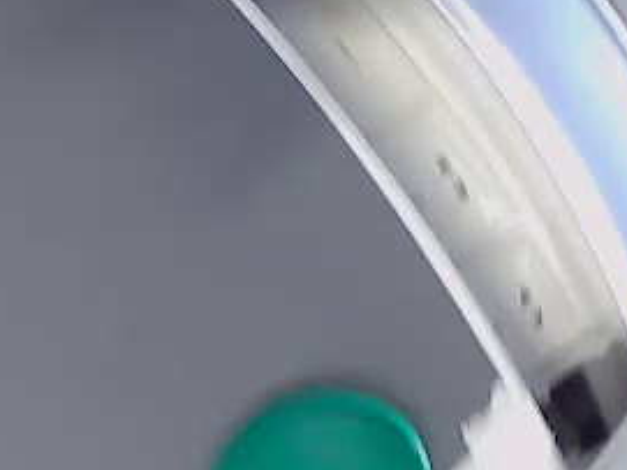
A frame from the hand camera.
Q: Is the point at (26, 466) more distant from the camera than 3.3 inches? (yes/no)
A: Yes.
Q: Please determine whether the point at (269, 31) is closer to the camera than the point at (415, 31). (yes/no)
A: Yes.
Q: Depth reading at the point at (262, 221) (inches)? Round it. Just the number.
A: 9
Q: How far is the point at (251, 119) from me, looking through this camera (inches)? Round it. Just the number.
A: 9
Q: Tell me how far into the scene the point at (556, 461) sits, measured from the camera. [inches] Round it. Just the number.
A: 10
